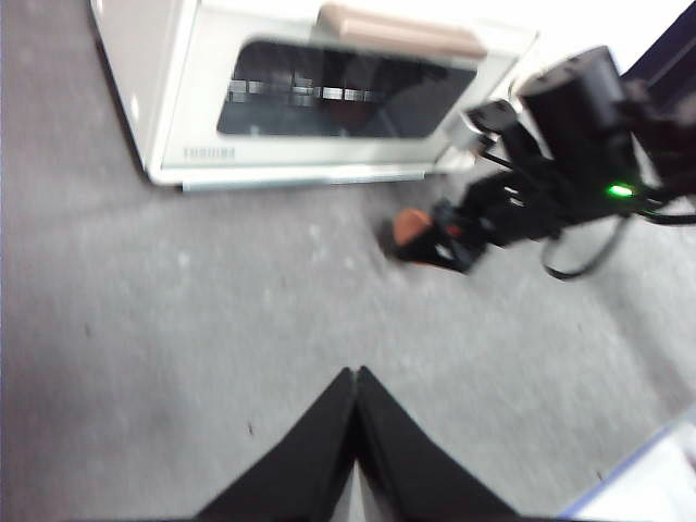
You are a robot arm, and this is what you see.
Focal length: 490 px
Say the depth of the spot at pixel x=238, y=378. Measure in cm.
35.0 centimeters.
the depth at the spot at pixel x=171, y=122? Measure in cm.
33.8 centimeters.
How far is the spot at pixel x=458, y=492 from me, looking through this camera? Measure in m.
0.069 meters.
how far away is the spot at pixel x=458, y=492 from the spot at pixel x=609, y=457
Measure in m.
0.484 meters.
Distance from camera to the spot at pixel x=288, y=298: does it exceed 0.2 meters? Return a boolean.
True
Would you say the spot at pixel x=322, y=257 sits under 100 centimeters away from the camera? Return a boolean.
True
